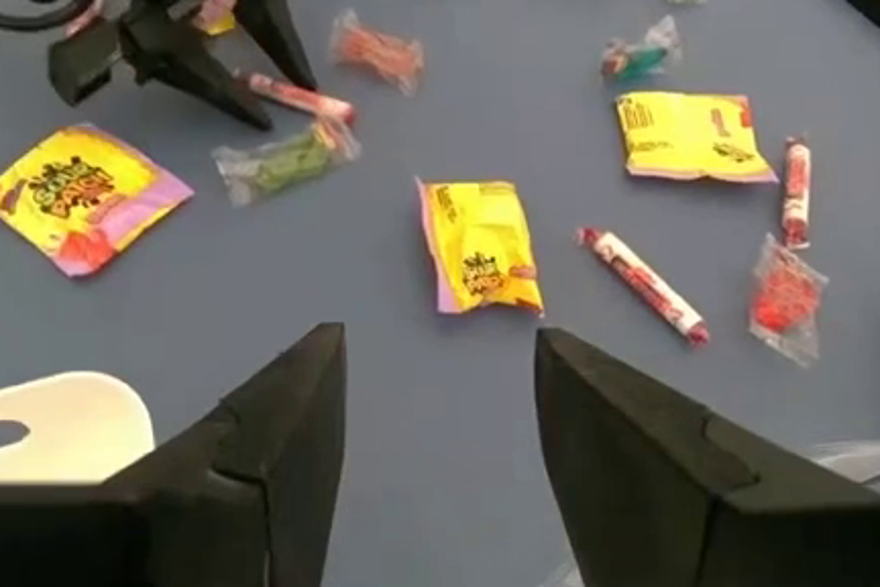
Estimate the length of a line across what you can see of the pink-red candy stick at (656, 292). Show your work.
Physical size ≈ 7.8 cm
Edge pixels: (587, 228), (707, 338)
Size in pixels = √((707 - 587)² + (338 - 228)²) = 163 px
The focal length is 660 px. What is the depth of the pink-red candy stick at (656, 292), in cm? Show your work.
Depth = focal length × physical size / size in pixels = 660 × 7.8 / 163 = 31.6 cm
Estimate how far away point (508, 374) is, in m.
0.299
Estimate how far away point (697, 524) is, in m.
0.062
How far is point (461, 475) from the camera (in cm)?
26.9
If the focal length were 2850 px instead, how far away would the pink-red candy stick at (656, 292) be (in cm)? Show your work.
Depth = focal length × physical size / size in pixels = 2850 × 7.8 / 163 = 136.4 cm
